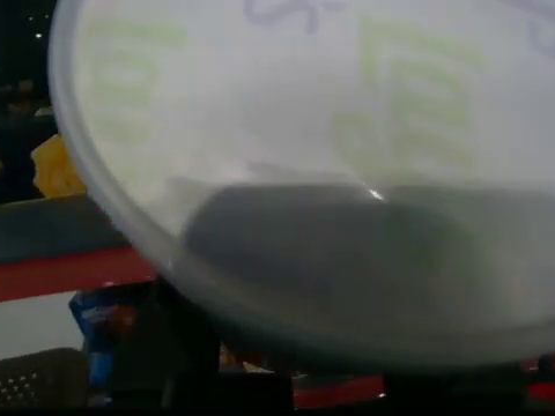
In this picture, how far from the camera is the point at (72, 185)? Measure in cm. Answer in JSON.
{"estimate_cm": 44.4}
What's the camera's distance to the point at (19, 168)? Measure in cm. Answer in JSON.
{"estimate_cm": 42.8}
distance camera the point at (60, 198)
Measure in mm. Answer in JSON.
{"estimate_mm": 452}
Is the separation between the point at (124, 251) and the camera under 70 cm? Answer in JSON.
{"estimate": true}
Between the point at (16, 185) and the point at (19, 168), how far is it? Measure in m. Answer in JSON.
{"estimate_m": 0.026}
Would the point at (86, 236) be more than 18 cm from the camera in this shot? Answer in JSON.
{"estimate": true}
